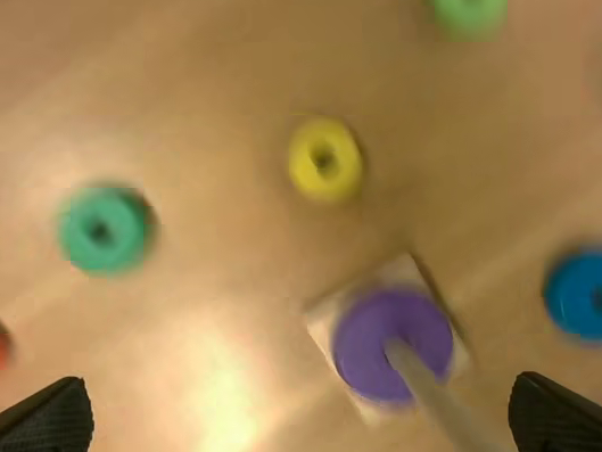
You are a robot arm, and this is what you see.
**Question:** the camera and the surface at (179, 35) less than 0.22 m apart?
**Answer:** Nope

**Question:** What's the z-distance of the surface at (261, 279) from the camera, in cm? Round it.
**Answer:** 31 cm or so.

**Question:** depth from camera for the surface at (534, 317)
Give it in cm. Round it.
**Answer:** Around 32 cm.

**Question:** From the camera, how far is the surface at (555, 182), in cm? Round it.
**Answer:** It's about 32 cm away.

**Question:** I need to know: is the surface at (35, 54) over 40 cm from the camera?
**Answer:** Nope

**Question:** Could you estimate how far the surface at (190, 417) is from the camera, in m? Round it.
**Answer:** Its depth is about 0.31 m.

